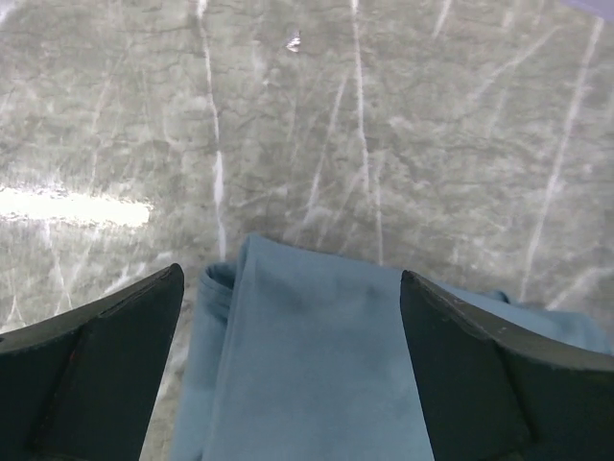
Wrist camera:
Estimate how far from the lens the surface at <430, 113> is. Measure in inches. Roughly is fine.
about 11 inches
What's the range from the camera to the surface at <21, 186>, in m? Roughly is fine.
about 0.19 meters
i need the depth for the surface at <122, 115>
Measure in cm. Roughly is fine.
about 21 centimeters
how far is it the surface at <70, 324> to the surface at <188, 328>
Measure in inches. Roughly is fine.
about 5 inches
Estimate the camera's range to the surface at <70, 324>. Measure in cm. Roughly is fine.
about 9 centimeters
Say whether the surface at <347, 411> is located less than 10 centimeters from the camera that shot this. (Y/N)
N
